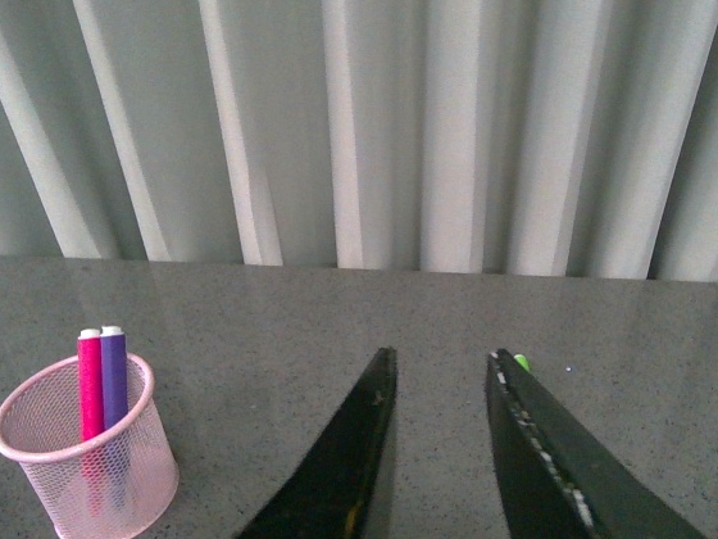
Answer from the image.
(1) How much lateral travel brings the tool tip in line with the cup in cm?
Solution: left 18.2
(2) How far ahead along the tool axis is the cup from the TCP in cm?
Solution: 11.7
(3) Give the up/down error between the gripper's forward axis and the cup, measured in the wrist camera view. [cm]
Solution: down 18.1
